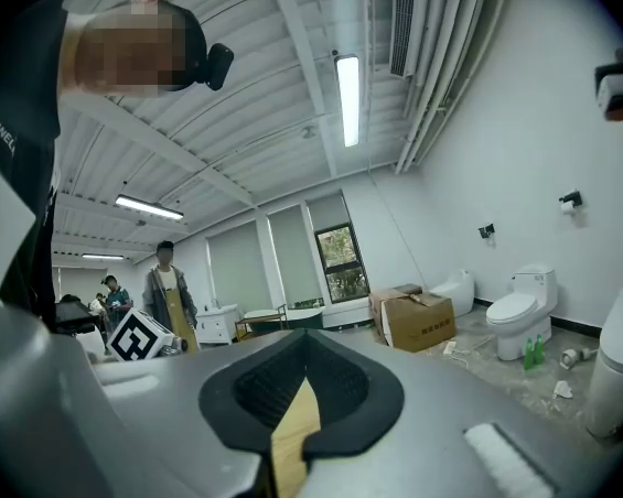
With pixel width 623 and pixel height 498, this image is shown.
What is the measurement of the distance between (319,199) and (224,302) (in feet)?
10.057

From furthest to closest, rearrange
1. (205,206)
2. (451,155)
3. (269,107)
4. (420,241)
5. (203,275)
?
(203,275)
(205,206)
(420,241)
(451,155)
(269,107)

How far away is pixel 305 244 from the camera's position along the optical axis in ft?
10.611

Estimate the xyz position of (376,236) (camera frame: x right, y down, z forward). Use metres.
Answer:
(1.152, -0.224, 2.848)

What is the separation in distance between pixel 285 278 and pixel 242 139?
248.1 cm

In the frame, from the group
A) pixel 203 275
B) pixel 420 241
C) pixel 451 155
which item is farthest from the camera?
pixel 203 275

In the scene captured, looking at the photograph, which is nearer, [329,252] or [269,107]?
[269,107]

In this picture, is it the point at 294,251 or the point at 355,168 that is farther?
the point at 294,251

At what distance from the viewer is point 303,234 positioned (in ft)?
10.697

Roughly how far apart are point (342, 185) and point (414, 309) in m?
2.469

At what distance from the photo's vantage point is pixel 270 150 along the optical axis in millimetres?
2103

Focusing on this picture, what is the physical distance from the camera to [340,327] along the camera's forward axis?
2.767 meters

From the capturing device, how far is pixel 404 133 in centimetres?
217.4

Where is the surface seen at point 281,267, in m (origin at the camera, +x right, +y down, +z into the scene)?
(-0.596, 0.365, 3.295)

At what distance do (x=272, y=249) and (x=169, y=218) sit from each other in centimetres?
242.3

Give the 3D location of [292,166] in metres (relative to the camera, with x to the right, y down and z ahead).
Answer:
(-0.307, -1.366, 2.596)

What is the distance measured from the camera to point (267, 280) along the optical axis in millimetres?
3203

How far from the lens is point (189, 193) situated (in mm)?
2393

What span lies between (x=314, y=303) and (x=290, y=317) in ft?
2.724

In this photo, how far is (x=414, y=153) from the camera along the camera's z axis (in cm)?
219.8

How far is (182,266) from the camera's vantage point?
3645mm

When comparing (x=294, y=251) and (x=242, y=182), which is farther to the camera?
(x=294, y=251)

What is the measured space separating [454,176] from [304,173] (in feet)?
7.802
